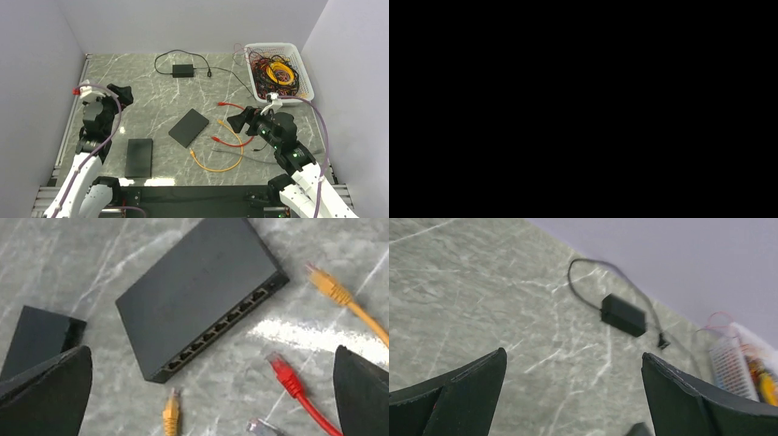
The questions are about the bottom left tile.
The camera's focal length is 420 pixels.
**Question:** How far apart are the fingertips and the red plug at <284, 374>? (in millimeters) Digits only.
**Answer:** 189

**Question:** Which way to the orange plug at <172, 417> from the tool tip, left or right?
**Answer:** left

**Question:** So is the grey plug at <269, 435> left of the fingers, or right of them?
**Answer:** right

